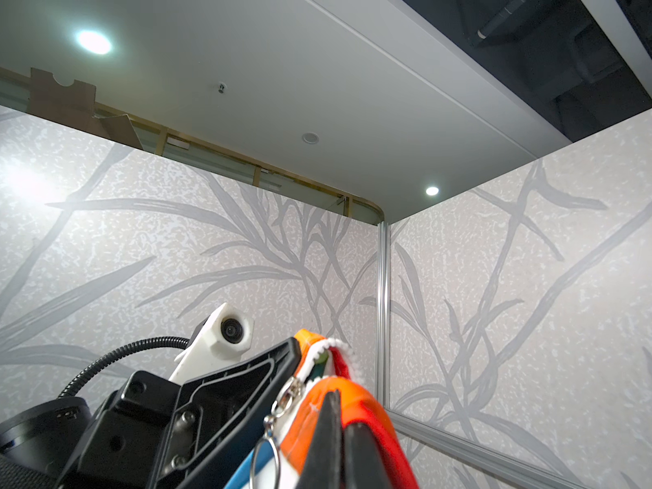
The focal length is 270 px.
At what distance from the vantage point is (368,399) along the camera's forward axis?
8.6 cm

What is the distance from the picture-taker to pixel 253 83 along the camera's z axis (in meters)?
1.814

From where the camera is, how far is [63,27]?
5.267 ft

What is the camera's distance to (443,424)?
634mm

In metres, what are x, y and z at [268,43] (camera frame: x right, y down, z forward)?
(-0.319, -1.051, 1.570)

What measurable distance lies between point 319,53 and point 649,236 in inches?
64.76

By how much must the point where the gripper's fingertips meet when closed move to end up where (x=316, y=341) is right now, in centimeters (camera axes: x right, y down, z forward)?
(-0.8, -0.8, 3.8)

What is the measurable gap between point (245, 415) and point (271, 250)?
64.6 centimetres

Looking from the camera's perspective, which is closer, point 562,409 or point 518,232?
point 562,409

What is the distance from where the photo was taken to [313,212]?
848 millimetres

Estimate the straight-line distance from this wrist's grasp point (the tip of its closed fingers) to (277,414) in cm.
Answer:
3.9

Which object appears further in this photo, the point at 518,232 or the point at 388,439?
the point at 518,232

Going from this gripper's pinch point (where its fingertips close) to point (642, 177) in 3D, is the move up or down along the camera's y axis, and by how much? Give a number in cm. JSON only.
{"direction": "up", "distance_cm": 15.1}

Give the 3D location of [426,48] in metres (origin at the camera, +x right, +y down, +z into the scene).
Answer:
(0.556, -1.015, 1.508)

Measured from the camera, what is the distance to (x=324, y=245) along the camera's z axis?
2.752 ft

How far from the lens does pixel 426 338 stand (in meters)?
0.727

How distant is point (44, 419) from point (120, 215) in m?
0.543

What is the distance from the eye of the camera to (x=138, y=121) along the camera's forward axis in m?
2.216

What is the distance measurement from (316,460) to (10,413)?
27.89 inches

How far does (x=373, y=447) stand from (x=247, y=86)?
6.903 feet

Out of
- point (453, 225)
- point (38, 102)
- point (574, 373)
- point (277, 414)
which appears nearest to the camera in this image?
point (277, 414)

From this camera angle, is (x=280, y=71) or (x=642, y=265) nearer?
(x=642, y=265)

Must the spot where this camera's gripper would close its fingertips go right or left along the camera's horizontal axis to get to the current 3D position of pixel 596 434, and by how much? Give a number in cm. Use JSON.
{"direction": "right", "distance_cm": 42.2}

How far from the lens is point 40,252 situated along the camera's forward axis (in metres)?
0.547

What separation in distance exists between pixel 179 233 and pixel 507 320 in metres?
0.747

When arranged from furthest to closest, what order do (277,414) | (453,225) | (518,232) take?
(453,225) > (518,232) > (277,414)

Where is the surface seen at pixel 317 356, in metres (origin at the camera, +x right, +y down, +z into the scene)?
(-0.004, 0.048, 0.125)
